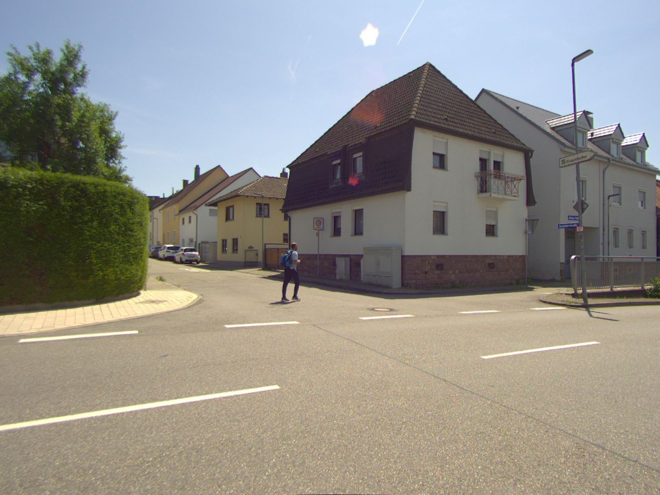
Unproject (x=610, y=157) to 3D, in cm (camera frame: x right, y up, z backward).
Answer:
(1862, 571, -2658)

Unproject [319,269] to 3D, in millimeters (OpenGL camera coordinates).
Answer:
(-572, -1217, -22685)

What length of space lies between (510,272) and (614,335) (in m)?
14.6

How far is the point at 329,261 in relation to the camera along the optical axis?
71.8 feet

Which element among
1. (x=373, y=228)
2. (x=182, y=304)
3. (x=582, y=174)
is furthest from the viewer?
(x=582, y=174)

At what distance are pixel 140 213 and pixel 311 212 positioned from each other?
12321mm

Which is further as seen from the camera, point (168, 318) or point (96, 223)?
point (96, 223)

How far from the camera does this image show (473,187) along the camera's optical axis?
64.5ft

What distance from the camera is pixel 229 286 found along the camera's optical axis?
1690cm

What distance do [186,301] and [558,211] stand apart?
2188cm

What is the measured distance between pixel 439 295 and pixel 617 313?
5.34 metres

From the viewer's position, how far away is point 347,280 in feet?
62.5

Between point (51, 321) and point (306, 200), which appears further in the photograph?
point (306, 200)

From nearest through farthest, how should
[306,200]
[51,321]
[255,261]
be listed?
[51,321]
[306,200]
[255,261]

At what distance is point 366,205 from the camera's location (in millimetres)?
19228

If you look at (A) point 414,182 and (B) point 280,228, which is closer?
(A) point 414,182

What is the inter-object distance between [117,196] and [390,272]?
10486mm

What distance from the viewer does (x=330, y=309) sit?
10.2m

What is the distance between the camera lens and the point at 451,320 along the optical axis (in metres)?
8.74

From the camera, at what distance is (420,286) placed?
17752mm

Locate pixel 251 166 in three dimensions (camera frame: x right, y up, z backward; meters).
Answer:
(-9.10, 8.93, -47.15)

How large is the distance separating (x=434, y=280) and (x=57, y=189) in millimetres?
14332

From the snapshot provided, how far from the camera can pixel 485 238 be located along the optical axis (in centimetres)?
2011
